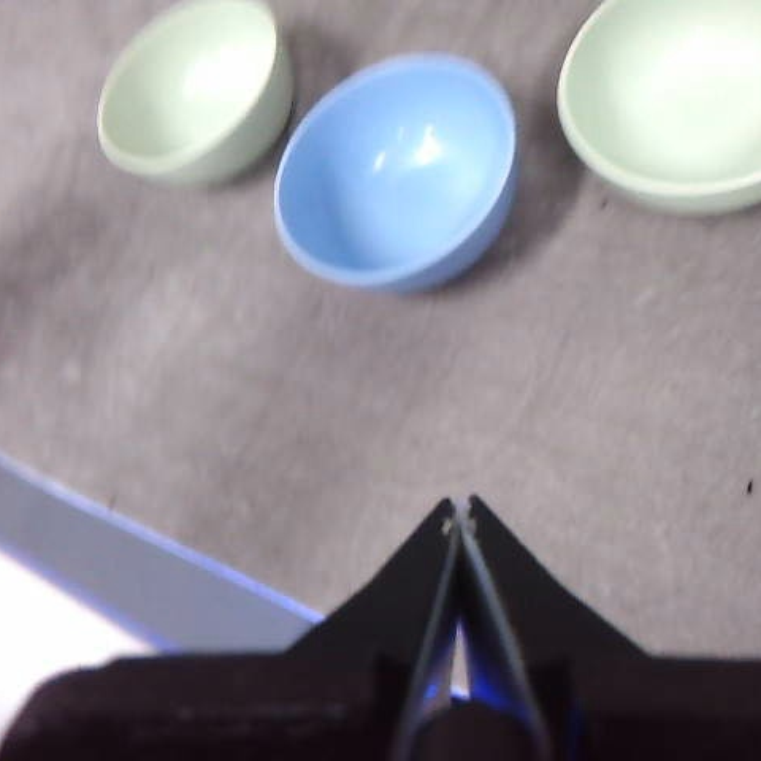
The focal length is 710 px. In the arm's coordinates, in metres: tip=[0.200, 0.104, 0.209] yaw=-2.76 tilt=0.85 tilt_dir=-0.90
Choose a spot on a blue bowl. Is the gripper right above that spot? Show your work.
Blue bowl: pixel (397, 170)
Where the gripper would land: (601, 629)
Gap right in the image ~ -0.098 m
Gap up in the image ~ 0.258 m
Image right, in the arm's axes = (cos(yaw), sin(yaw)) = (cos(-2.76), sin(-2.76)) = (-0.928, -0.372)
Image up, in the arm's axes = (-sin(yaw), cos(yaw)) = (0.372, -0.928)
Move = gap right * image right + gap up * image up = -0.098 * (-0.928, -0.372) + 0.258 * (0.372, -0.928) = (0.187, -0.203) m
Goal = tip + move = (0.200, 0.104) + (0.187, -0.203) = (0.387, -0.099) m
Distance to move = sqrt(0.187**2 + (-0.203)**2) = 0.276 m
Lined up (within 0.02 m)? 0.276 >= 0.02, so no
